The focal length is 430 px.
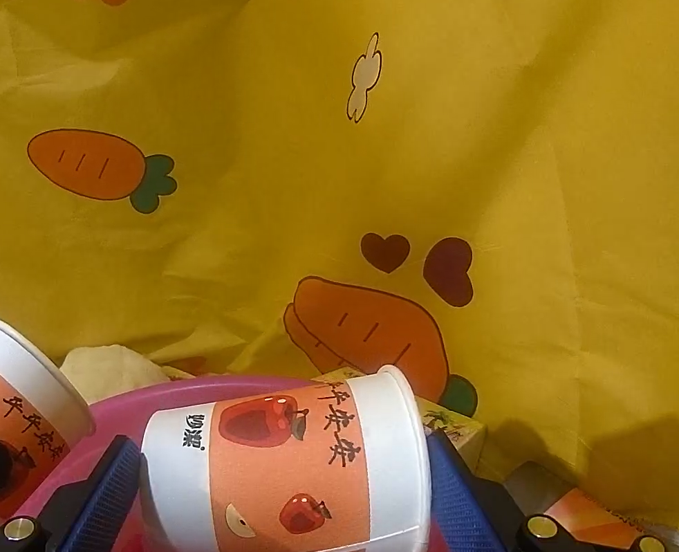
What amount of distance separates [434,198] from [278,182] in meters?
0.18

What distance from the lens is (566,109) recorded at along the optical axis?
0.21m

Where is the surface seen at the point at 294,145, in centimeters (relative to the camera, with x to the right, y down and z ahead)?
(-3.8, -12.0, 37.9)

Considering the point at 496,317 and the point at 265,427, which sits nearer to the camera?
the point at 265,427

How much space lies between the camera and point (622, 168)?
0.632 ft

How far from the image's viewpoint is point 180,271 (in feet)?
1.55

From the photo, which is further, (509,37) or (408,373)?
(408,373)

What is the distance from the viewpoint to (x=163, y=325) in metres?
0.48

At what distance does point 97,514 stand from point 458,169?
26.2 cm

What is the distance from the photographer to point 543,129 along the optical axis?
0.22 m

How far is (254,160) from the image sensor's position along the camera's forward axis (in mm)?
433

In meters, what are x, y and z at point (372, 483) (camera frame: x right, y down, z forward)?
(0.010, 0.052, 0.100)

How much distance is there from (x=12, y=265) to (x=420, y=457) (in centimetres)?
44.1

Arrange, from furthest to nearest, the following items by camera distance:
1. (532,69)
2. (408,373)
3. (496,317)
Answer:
(408,373) → (496,317) → (532,69)

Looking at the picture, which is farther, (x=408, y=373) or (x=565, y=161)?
(x=408, y=373)

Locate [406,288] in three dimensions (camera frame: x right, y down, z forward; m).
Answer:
(0.051, 0.009, 0.327)

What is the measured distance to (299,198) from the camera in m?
0.38

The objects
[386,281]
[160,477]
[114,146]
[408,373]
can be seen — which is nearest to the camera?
[160,477]

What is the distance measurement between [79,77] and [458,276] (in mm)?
411

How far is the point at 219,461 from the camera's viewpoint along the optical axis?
0.339 ft

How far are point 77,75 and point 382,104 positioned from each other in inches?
12.52

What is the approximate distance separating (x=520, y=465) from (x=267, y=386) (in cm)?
19.1

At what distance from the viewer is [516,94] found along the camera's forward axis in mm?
223
